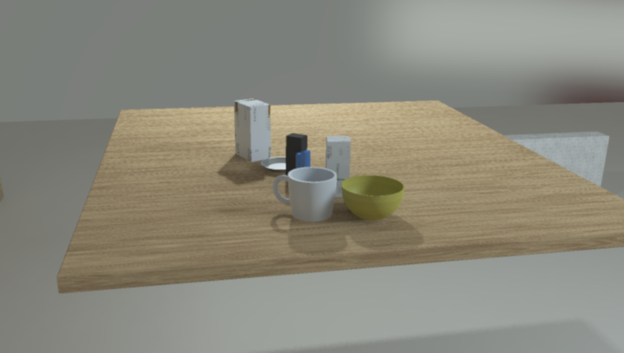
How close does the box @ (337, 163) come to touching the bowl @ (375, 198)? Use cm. 4.0
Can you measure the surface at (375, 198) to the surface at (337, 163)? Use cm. 16.1
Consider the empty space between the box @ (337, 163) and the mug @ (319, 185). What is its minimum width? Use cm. 4.7
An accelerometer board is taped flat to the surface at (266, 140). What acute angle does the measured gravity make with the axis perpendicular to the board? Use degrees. 90
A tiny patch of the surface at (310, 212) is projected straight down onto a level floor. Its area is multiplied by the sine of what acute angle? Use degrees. 8
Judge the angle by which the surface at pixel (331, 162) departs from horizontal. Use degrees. 90
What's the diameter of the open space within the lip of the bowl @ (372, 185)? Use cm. 11.4
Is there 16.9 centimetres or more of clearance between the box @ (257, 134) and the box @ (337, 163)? Yes
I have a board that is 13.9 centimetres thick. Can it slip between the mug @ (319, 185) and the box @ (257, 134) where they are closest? Yes
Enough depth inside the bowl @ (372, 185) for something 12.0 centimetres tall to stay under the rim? No
